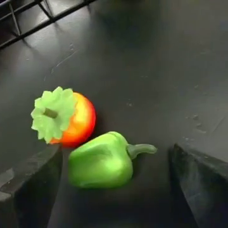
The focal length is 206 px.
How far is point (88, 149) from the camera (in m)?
0.100
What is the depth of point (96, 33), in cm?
14.5
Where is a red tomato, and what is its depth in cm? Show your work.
Location: (76, 120)
Endpoints: (67, 147), (89, 100)
Apparent size = sqrt((89 - 67)^2 + (147 - 100)^2) = 52 px
True size ≈ 2.8 cm
Distance from the camera = focal length * true size / apparent size = 206 * 2.8 / 52 = 11.1 cm
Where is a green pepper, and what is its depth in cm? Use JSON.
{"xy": [101, 161], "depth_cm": 9.8}
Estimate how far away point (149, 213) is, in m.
0.112
